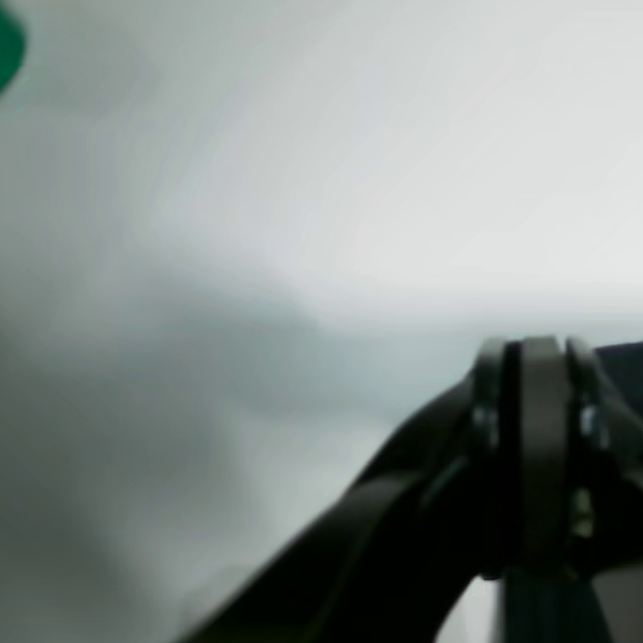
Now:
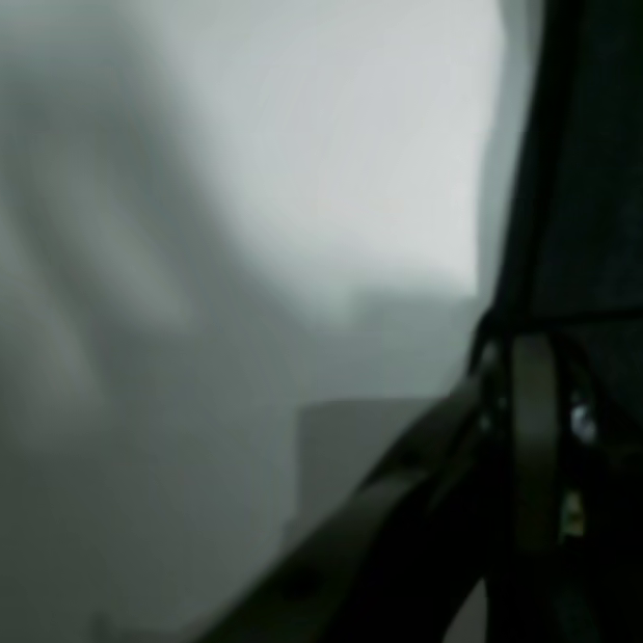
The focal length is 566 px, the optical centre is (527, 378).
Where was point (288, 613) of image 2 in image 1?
on the gripper
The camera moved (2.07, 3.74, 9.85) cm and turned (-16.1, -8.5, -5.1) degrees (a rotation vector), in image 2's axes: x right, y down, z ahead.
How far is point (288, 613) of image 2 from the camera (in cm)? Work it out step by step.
In image 1: it moves with the camera, so can't triangulate
Depth ≈ 5.8 cm
